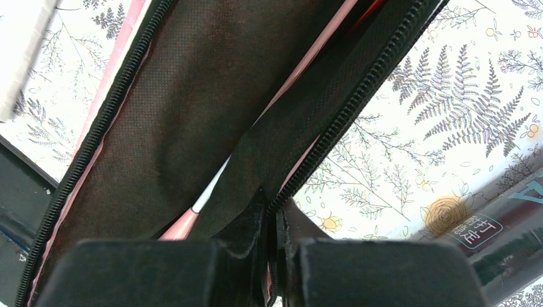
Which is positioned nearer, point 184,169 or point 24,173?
point 184,169

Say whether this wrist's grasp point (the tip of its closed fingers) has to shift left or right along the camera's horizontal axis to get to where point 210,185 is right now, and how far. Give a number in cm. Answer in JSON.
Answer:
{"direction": "left", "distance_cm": 4.9}

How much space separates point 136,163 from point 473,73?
0.315 m

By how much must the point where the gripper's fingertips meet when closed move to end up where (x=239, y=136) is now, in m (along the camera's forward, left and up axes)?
(0.058, 0.025, 0.033)

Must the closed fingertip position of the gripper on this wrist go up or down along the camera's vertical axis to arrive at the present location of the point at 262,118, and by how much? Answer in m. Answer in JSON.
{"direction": "up", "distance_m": 0.046}

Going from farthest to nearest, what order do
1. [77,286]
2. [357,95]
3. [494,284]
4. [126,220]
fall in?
1. [494,284]
2. [126,220]
3. [357,95]
4. [77,286]

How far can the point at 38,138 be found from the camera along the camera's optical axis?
0.904 feet

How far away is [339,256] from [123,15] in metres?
0.320

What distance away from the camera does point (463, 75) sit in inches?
10.72

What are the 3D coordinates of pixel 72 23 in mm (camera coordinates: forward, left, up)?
(268, 198, 130)

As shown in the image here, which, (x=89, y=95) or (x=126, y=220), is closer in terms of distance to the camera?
(x=126, y=220)

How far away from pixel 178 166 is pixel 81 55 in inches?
6.96

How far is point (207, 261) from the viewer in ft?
0.104

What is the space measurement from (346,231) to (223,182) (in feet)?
0.481

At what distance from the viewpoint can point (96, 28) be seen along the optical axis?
269 millimetres

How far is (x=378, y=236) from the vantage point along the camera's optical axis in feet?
0.927

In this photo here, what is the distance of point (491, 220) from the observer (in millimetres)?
238

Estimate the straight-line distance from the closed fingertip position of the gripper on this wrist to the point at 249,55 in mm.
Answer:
91

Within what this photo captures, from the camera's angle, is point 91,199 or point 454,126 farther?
point 454,126

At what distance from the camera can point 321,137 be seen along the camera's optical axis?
11.7 cm

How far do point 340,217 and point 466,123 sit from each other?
0.518ft

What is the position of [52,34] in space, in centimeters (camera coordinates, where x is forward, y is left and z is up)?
(26.9, 21.8, 12.0)

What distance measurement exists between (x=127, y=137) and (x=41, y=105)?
0.181 m

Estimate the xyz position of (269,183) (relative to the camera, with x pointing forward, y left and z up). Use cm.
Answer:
(12.8, 0.2, -1.2)

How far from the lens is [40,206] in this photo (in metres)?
0.279

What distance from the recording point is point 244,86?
7.47 inches

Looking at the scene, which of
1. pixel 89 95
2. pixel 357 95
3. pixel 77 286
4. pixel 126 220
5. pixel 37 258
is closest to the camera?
pixel 77 286
